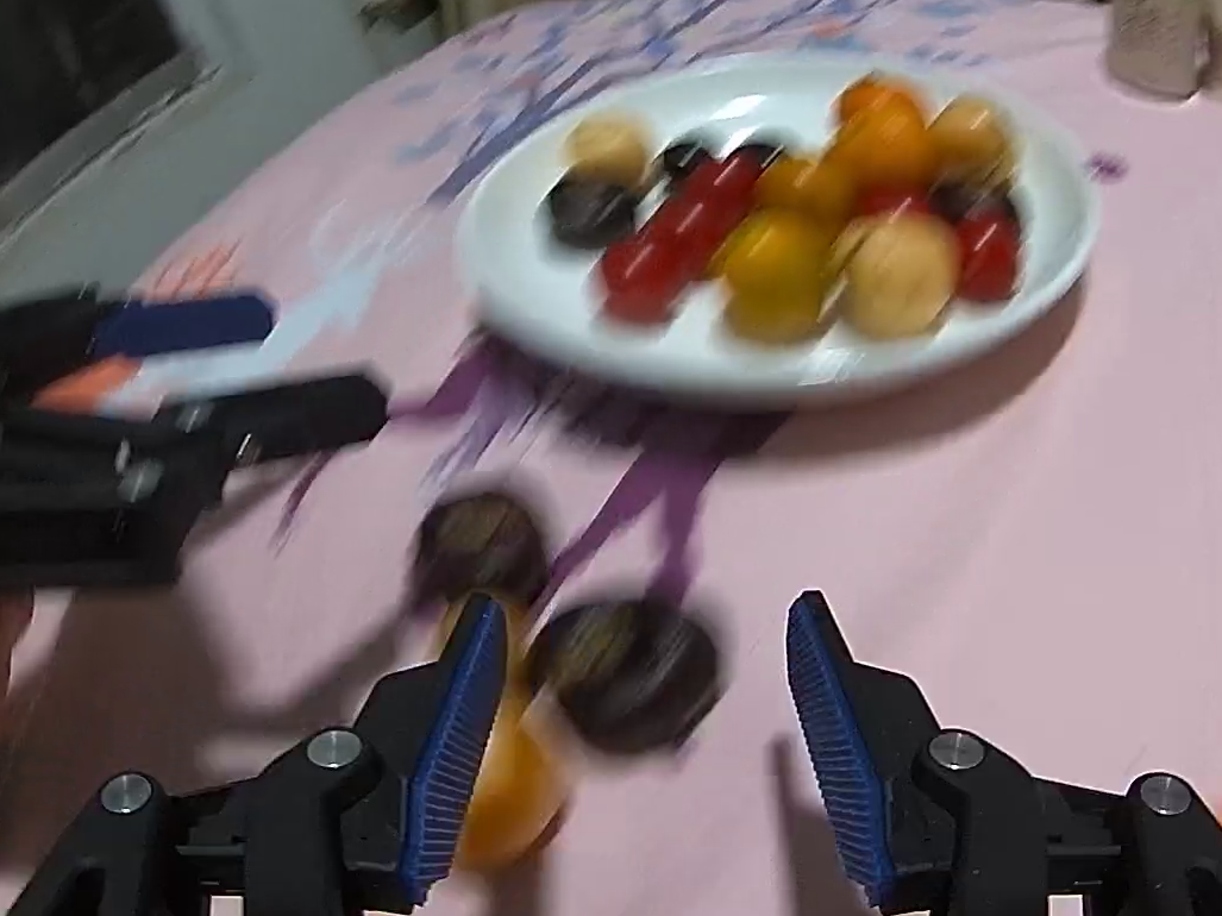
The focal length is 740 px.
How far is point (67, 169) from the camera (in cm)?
97.1
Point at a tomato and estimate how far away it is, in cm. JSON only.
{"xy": [991, 239], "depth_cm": 22.2}
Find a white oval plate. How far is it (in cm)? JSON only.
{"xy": [496, 256], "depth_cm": 27.9}
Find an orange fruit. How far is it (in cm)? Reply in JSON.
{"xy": [800, 186], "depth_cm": 25.6}
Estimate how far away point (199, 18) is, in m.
1.090
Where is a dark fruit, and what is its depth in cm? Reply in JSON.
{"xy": [588, 213], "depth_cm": 28.6}
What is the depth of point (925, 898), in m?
0.063
